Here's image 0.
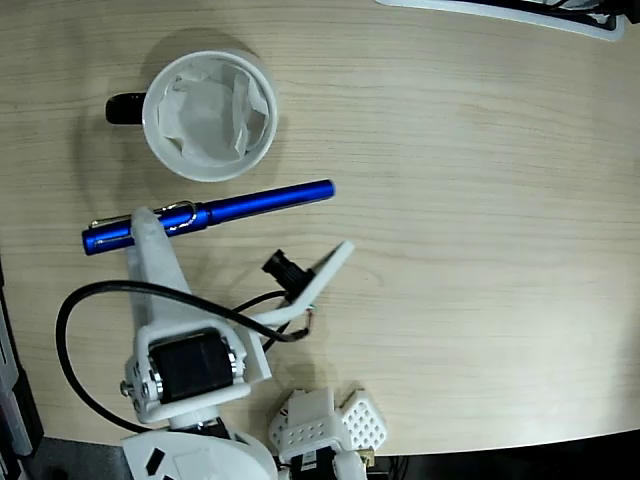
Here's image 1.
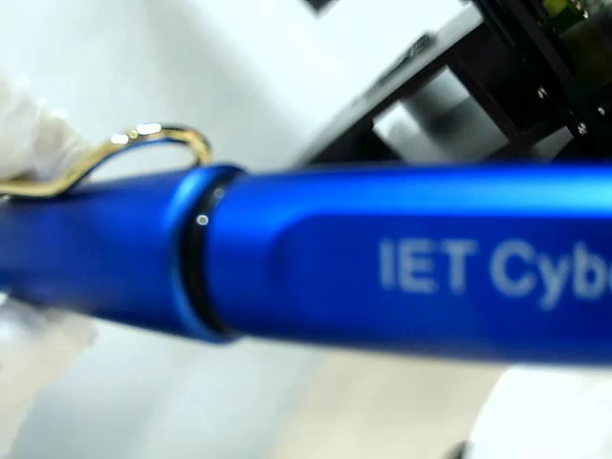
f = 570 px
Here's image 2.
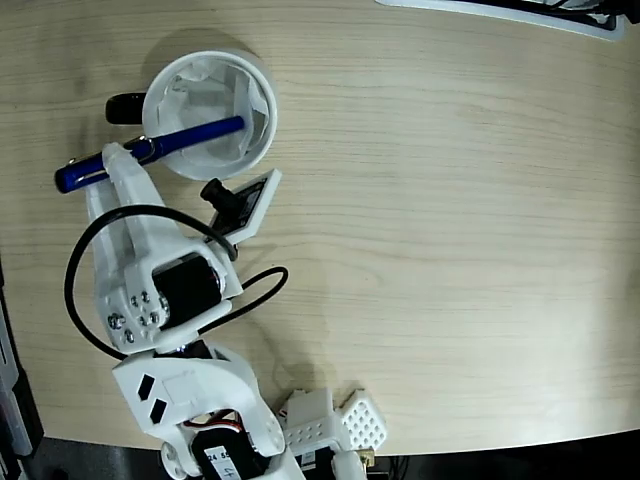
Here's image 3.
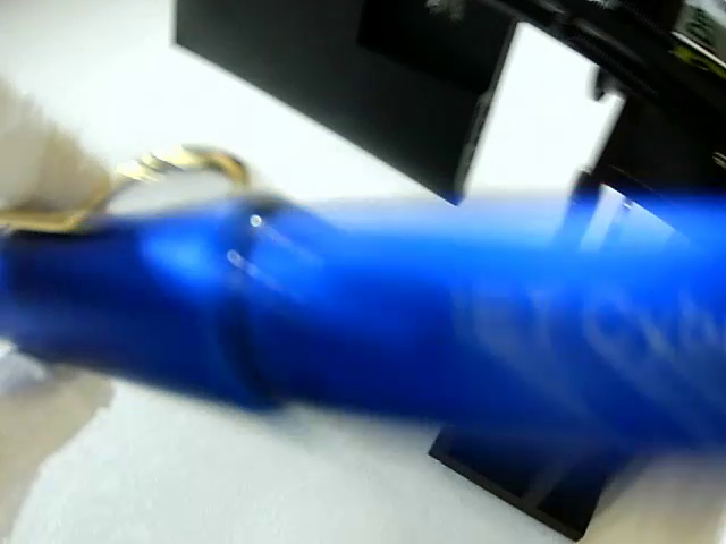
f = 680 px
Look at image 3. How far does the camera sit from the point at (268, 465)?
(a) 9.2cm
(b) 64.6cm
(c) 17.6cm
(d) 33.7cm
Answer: (d)
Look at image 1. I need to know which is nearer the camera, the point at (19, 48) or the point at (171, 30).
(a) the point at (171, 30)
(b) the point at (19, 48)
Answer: (b)
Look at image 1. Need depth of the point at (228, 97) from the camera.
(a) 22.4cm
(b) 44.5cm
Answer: (b)
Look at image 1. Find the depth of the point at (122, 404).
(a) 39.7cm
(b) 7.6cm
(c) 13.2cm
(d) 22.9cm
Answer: (a)
